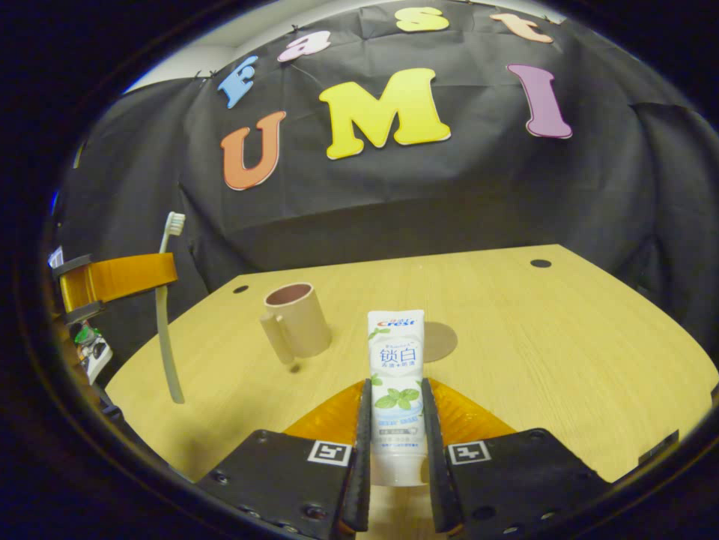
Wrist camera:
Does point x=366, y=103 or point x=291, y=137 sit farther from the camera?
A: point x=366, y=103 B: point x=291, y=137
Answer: B
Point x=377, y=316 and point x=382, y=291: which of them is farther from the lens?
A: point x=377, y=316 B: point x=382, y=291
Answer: B
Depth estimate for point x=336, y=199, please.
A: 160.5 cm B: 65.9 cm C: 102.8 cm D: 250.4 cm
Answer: B
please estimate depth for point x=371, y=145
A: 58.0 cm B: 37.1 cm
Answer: A
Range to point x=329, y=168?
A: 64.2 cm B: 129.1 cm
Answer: A
